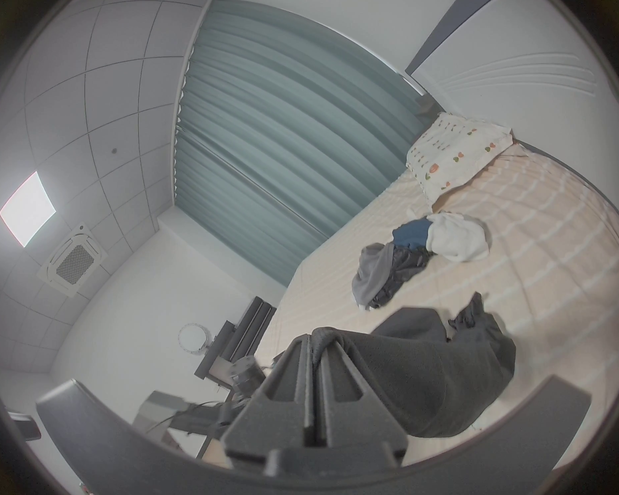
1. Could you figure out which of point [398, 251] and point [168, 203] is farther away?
Out of point [398, 251] and point [168, 203], the one further from the camera is point [168, 203].
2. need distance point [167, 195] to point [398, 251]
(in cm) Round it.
Straight-line distance, point [167, 195] to point [398, 251]: 358 centimeters.
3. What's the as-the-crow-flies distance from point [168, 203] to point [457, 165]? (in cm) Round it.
The estimated distance from point [457, 165] to point [168, 203] is 391 centimeters.
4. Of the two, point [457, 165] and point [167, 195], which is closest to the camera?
Of point [457, 165] and point [167, 195], nearest the camera position is point [457, 165].
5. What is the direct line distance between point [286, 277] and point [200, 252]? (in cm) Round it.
In the real scene, point [286, 277] and point [200, 252] are separated by 165 centimeters, point to point.
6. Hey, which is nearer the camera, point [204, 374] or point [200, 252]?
Of point [204, 374] and point [200, 252], nearest the camera position is point [204, 374].
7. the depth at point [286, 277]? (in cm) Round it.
Looking through the camera, point [286, 277] is about 313 centimeters away.
